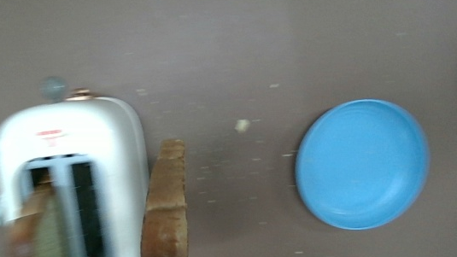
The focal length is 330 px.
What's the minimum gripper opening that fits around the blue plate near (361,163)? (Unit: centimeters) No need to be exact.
Probably around 21 cm.
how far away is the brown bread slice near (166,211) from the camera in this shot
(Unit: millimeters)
132 mm or so.
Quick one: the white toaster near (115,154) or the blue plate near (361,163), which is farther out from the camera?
The blue plate.
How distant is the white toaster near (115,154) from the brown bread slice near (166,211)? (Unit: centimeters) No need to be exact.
I get 21 cm.
